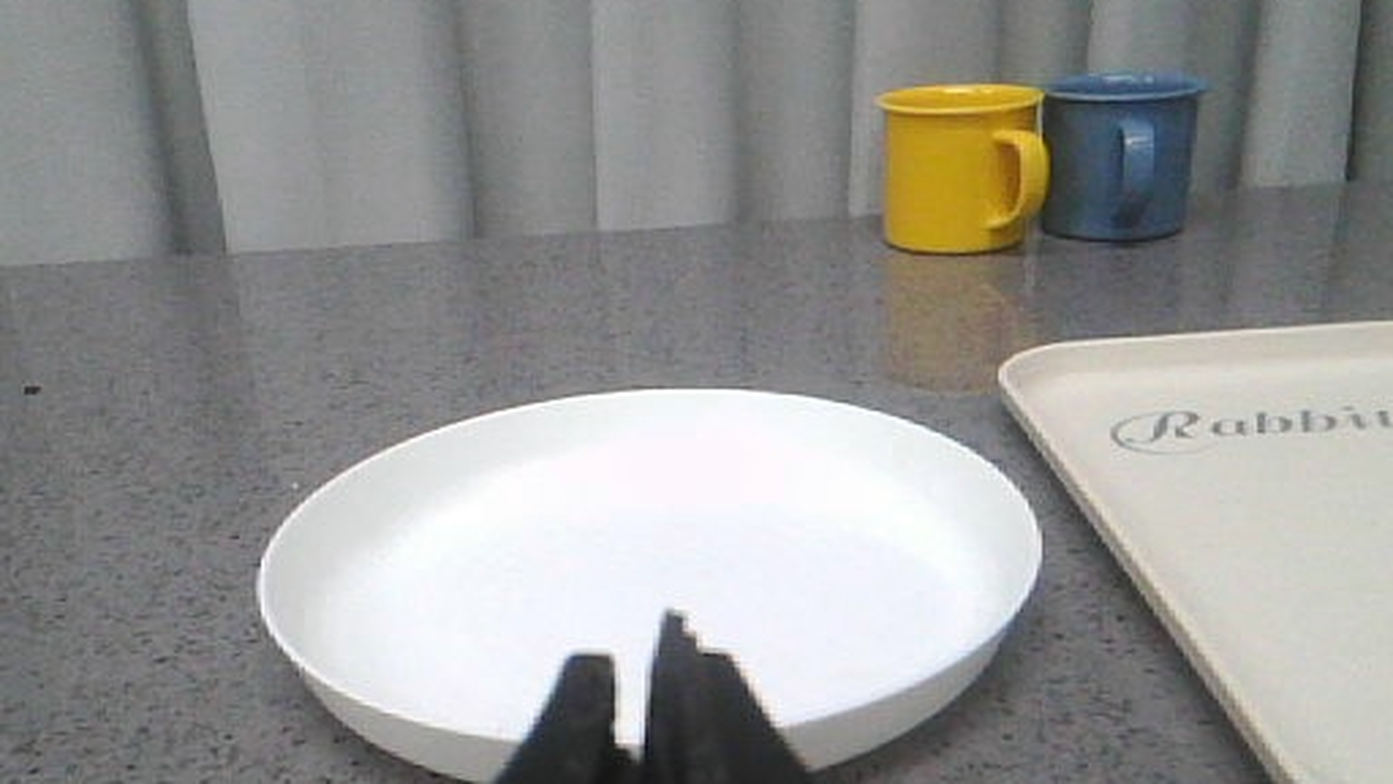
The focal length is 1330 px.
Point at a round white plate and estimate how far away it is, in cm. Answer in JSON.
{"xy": [654, 564], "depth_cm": 35.0}
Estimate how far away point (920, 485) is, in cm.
36.3
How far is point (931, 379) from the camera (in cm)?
47.0
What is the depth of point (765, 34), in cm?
69.0
